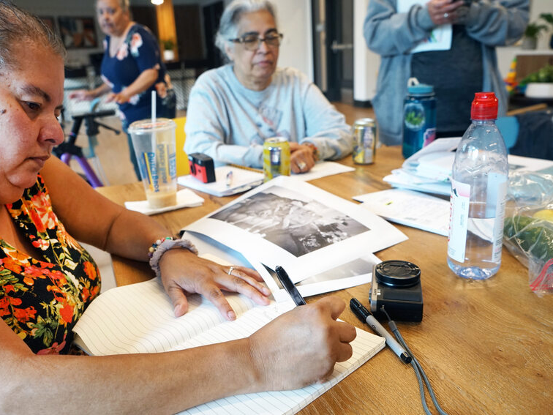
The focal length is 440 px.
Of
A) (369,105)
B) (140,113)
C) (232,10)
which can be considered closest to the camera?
(232,10)

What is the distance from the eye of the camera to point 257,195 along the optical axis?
1058mm

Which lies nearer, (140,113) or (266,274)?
(266,274)

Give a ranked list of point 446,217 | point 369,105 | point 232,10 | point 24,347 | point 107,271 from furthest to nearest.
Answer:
point 369,105, point 107,271, point 232,10, point 446,217, point 24,347

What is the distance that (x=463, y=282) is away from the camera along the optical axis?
73 centimetres

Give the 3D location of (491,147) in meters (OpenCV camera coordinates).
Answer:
(0.38, -0.11, 0.79)

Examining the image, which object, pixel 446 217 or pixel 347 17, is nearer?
pixel 446 217

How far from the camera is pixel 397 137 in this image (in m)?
2.10

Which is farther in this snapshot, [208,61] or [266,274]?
[208,61]

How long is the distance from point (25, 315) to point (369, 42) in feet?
5.81

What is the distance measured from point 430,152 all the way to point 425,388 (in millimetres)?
827

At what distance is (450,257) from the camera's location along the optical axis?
75cm

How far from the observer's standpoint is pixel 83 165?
9.03ft

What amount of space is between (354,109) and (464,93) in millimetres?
5332

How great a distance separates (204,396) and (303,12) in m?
8.11

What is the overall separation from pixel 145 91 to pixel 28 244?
84.0 inches

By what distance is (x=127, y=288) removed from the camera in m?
0.76

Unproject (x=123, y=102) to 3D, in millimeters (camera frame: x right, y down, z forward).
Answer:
(-938, -647, 2674)

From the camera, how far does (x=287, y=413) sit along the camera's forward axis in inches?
18.8

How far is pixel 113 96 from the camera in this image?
2593 millimetres

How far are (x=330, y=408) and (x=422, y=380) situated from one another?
0.11 m

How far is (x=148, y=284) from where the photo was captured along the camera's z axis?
792 millimetres

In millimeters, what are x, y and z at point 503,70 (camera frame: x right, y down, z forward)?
(2781, -1677, 5474)
